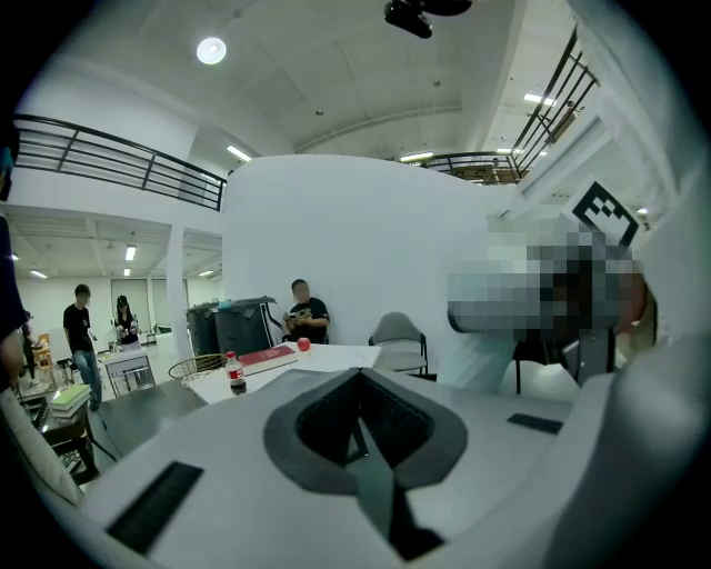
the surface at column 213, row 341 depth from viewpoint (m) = 1.74
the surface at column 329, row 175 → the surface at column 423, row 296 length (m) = 1.84
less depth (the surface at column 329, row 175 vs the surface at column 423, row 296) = surface at column 423, row 296
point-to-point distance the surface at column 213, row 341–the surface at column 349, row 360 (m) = 2.09
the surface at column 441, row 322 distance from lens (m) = 1.53
